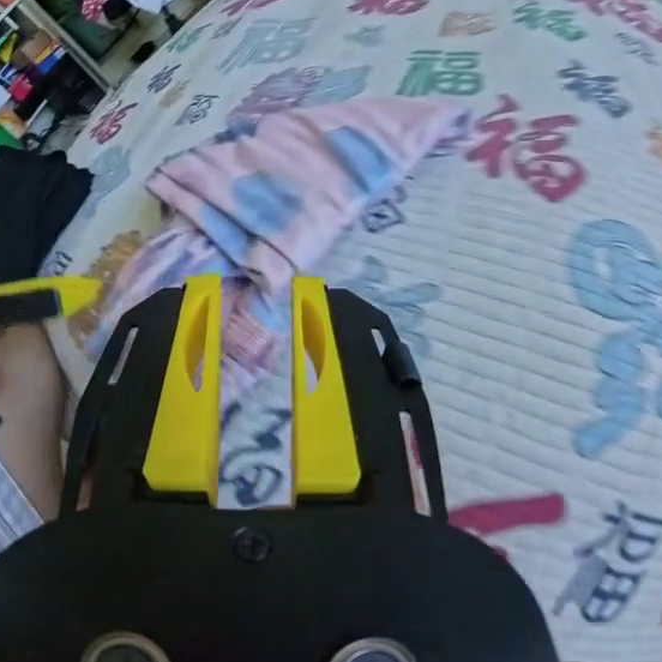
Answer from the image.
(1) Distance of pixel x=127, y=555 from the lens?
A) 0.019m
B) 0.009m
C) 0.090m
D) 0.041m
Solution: D
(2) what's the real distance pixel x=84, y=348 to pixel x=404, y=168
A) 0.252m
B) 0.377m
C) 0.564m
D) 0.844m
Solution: B
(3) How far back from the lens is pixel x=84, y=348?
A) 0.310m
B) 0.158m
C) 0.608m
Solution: A
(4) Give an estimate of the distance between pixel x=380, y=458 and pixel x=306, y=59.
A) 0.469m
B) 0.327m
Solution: A
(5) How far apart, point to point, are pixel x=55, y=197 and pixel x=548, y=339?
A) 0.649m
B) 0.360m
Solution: A
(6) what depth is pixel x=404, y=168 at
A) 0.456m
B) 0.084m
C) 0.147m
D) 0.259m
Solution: D
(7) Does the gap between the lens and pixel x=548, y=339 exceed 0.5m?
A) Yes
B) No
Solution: B
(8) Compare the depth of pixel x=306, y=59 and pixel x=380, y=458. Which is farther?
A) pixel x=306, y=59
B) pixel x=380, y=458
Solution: A
